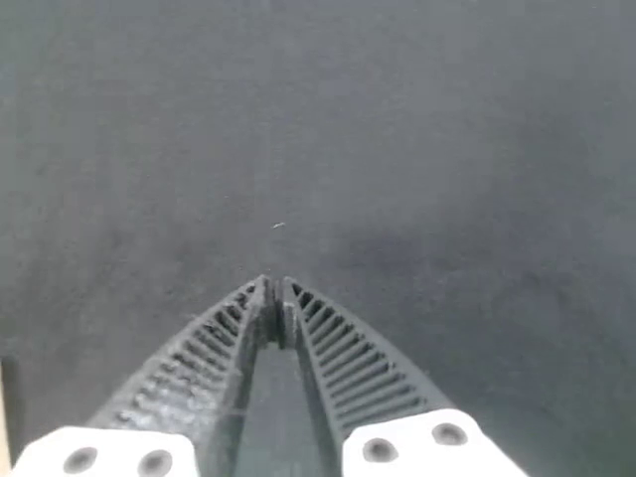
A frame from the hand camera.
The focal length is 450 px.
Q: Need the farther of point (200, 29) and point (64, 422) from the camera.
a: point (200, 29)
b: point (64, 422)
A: a
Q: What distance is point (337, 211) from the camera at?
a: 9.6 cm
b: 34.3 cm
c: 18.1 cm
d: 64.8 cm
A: c
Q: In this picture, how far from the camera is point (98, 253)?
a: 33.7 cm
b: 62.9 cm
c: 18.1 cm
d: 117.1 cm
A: c
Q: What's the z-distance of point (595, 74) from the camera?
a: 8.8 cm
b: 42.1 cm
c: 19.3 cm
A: c
